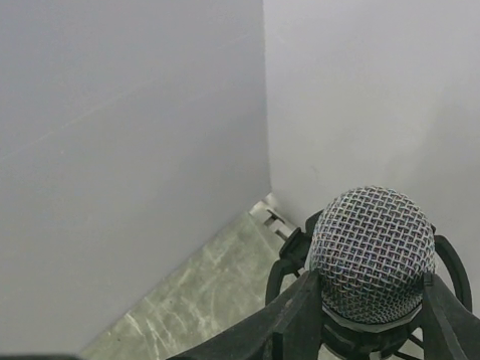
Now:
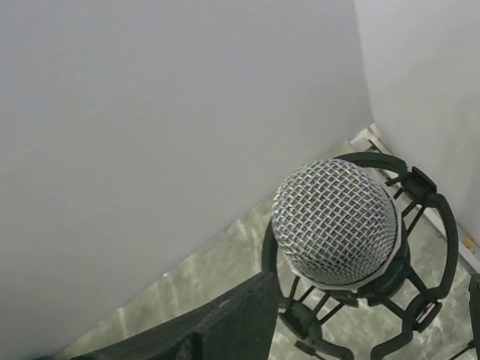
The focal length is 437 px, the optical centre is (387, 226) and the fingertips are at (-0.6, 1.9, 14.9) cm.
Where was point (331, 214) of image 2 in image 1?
[387, 237]
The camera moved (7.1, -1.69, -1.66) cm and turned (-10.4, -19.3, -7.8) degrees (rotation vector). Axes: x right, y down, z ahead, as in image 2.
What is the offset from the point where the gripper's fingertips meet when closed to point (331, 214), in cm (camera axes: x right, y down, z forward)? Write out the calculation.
Same point in image 1: (387, 237)
Lens distortion: small
Without the rotation = (387, 237) rotated by (10.4, 19.3, 7.8) degrees = (545, 165)
Shift in x = 545 - 331 = 214 px
Pixels from centre = 545 - 387 = 158 px
Depth = (focal length * move right - pixels from centre * move ahead) / shift = (437 * 7.1 - 158 * (-1.66)) / 214 = (3102.7 - (-262.28)) / 214 = 3364.98 / 214 = 15.7 cm
Right of the camera = (x - centre x) * depth / focal length = (331 - 387) * 15.7 / 437 = -2.0 cm
Down from the camera = (y - centre y) * depth / focal length = (214 - 226) * 15.7 / 437 = -0.4 cm
From the fingertips = (right, down, depth) - fingertips = (-2.0, -0.4, 15.7) - (-0.6, 1.9, 14.9) = (-1.4, -2.3, 0.8) cm
If I closed now, would that point be between the fingertips? no
